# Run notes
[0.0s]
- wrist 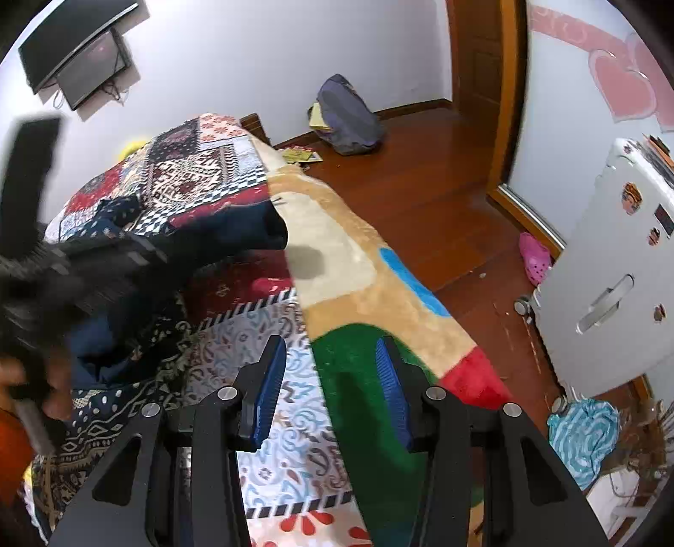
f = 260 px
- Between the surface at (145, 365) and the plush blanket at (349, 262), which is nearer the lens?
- The surface at (145, 365).
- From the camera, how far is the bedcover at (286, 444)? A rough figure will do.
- 14 cm.
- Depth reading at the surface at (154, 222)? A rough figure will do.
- 34 cm.
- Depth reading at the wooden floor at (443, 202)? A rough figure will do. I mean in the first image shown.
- 100 cm.
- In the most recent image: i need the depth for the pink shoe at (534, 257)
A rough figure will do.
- 72 cm.
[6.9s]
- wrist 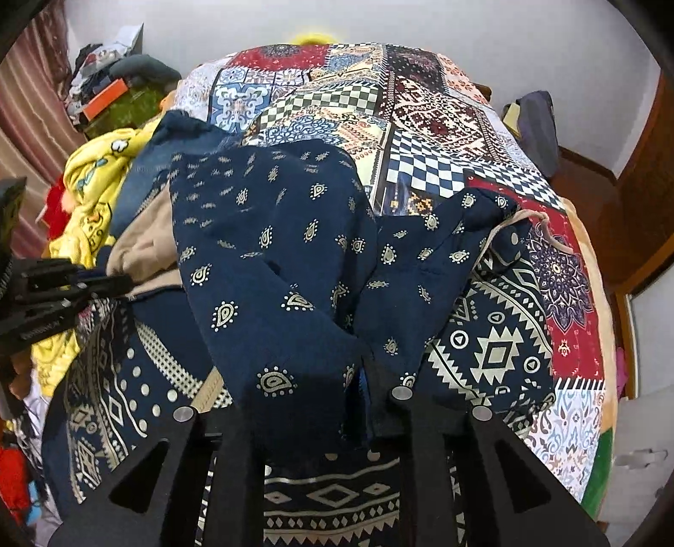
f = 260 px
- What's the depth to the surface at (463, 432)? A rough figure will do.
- 6 cm.
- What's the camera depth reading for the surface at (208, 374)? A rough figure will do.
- 15 cm.
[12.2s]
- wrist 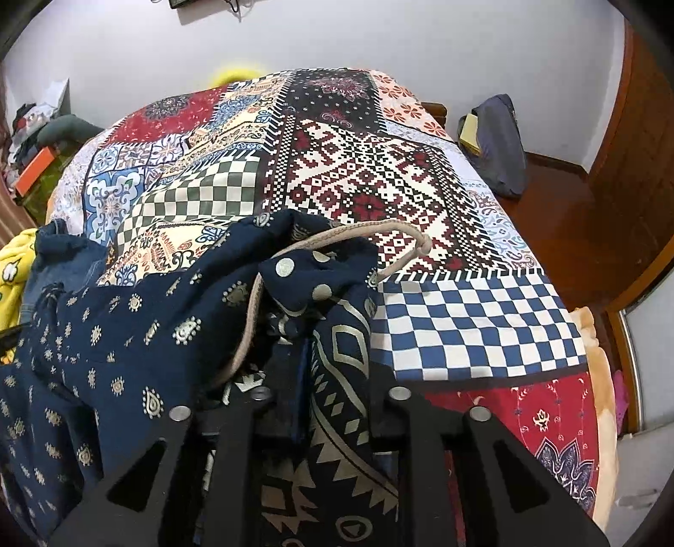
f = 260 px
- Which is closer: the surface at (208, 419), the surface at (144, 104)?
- The surface at (208, 419).
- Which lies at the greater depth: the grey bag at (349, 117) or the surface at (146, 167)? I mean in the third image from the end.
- The grey bag at (349, 117).
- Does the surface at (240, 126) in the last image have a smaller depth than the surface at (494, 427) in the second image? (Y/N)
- N.
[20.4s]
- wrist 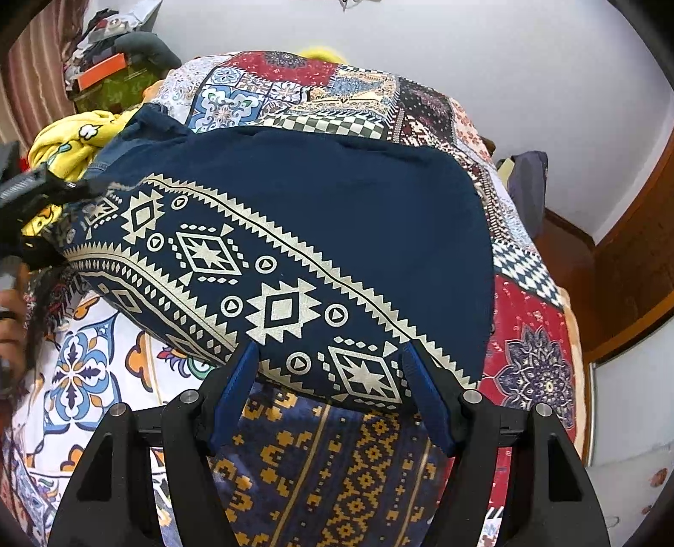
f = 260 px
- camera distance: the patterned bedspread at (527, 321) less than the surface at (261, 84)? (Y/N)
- Y.
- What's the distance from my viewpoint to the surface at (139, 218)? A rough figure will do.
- 13 cm.
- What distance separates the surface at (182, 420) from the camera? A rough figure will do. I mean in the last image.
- 6 cm.
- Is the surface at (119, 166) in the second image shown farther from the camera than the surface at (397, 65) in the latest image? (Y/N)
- N.
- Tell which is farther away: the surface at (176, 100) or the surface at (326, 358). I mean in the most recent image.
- The surface at (176, 100).
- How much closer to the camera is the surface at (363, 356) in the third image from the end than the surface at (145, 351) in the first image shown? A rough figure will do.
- 7 cm.
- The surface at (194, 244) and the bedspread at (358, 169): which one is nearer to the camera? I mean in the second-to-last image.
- The surface at (194, 244).
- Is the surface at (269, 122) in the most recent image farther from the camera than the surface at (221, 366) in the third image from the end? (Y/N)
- Y.
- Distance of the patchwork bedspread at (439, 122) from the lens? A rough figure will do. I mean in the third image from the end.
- 38 cm.
